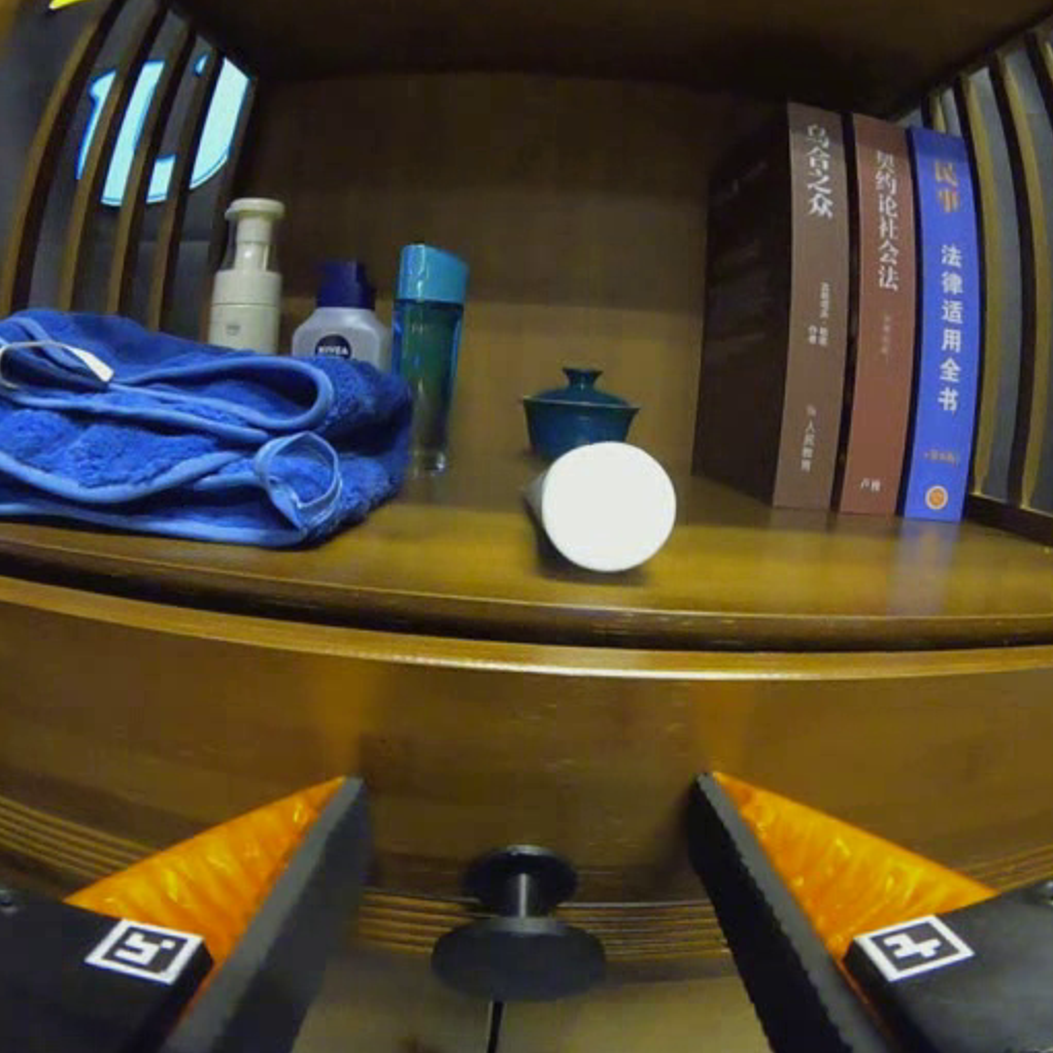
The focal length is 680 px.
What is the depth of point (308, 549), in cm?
18.5
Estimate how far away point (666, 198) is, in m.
0.452
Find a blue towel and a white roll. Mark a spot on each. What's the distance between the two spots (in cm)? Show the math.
Blue towel: pixel (124, 427), depth ≈ 18.3 cm
White roll: pixel (600, 499), depth ≈ 17.7 cm
Offset in the image plane ≈ 14.9 cm
Depth offset = 18.3 - 17.7 = 0.6 cm
Total distance = √(offset in the image plane² + depth offset²) = √(14.9² + 0.6²) = 14.9 cm
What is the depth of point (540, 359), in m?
0.479
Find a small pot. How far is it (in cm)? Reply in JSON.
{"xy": [573, 417], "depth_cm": 37.6}
